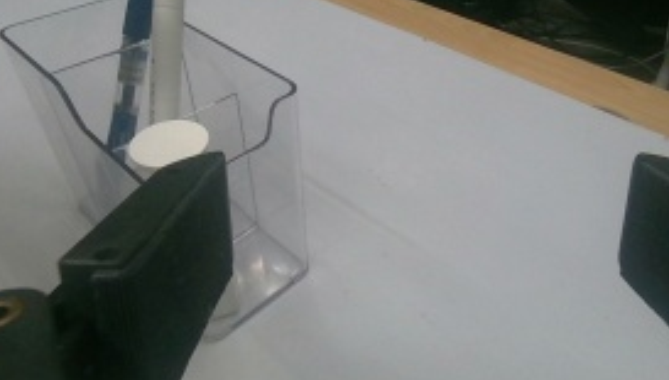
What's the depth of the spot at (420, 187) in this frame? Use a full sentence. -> As far as I can tell, the spot at (420, 187) is 301mm from the camera.
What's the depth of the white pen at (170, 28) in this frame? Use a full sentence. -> As far as I can tell, the white pen at (170, 28) is 222mm from the camera.
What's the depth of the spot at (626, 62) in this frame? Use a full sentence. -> As far as I can tell, the spot at (626, 62) is 1759mm from the camera.
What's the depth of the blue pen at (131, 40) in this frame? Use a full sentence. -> As far as I can tell, the blue pen at (131, 40) is 237mm from the camera.
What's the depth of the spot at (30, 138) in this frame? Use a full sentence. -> As far as I can tell, the spot at (30, 138) is 339mm from the camera.
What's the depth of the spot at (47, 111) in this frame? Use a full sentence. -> As far as I can tell, the spot at (47, 111) is 224mm from the camera.
